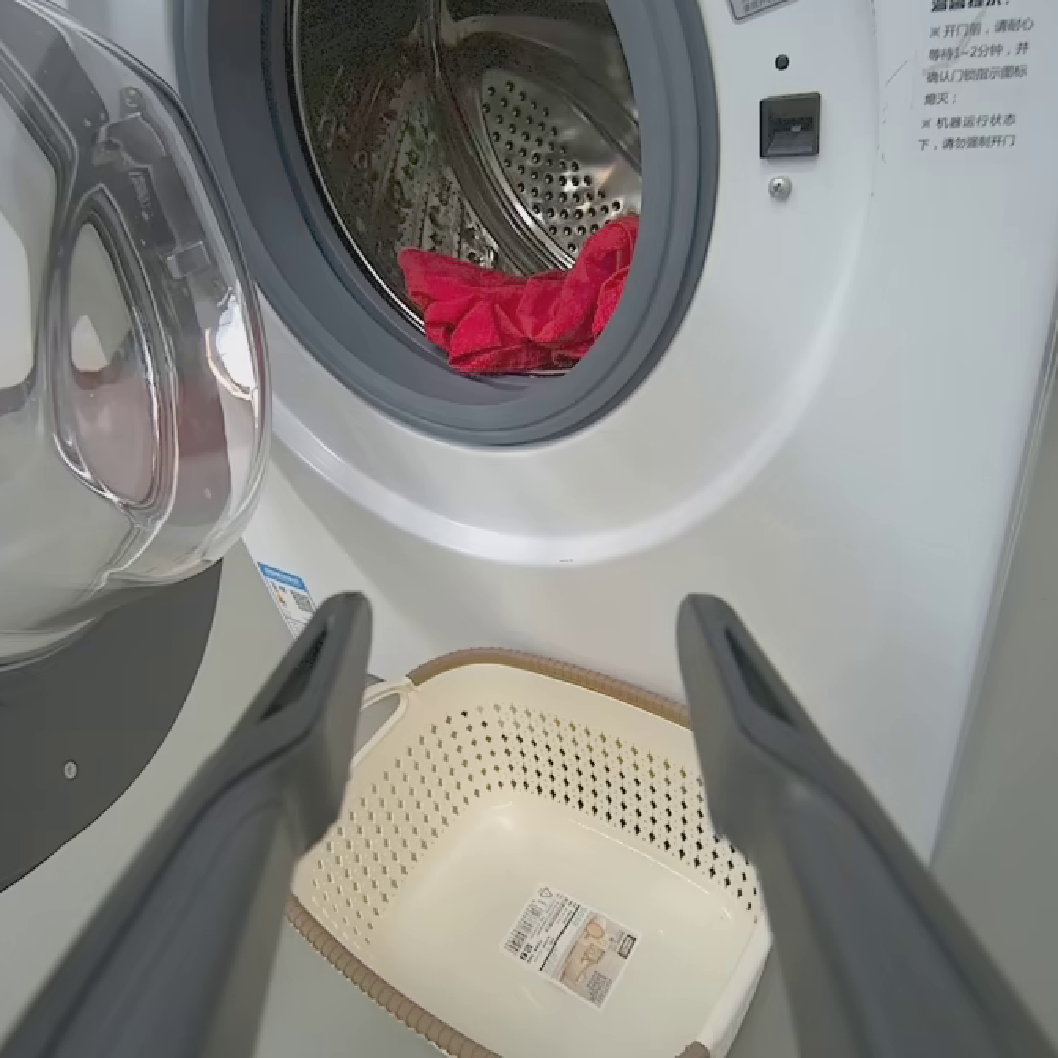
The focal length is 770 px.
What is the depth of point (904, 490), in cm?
33.1
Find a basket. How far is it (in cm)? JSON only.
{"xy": [523, 887], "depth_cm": 57.8}
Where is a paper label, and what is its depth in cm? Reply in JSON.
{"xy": [565, 942], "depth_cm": 53.6}
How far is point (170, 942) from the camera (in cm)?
6.2
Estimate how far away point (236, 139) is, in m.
0.474
